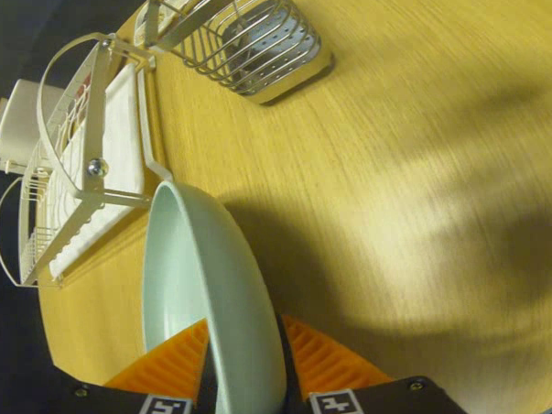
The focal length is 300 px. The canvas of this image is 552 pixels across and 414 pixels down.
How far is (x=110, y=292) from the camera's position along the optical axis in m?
0.297

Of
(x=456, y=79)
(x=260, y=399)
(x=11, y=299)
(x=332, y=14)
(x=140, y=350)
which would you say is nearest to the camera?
(x=260, y=399)

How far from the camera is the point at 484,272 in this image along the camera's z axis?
0.110 meters

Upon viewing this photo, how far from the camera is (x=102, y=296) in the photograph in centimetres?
30.8

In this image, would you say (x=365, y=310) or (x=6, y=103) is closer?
(x=365, y=310)

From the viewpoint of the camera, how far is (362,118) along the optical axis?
0.159 m

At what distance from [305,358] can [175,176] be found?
0.679 feet

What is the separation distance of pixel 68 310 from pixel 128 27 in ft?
2.046

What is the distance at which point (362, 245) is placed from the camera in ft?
0.486

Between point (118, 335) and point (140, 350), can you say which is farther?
point (118, 335)

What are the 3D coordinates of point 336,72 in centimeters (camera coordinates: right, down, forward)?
(4.1, -9.8, 17.3)

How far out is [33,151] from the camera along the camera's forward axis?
0.412 m

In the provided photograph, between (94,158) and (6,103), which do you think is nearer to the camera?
(94,158)

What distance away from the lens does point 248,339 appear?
0.280 feet

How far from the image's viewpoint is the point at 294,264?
0.556 feet

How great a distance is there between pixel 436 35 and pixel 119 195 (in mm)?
255

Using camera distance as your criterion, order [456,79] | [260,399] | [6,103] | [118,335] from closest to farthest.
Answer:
[260,399], [456,79], [118,335], [6,103]

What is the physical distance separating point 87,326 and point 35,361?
0.623 metres

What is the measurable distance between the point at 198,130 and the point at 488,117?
218 millimetres

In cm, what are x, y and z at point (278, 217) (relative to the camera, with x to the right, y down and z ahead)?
(0.2, 0.7, 18.1)

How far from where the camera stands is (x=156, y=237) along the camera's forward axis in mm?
206

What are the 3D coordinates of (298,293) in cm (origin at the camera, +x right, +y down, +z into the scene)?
(1.4, 5.6, 16.4)

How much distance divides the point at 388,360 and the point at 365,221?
85 mm
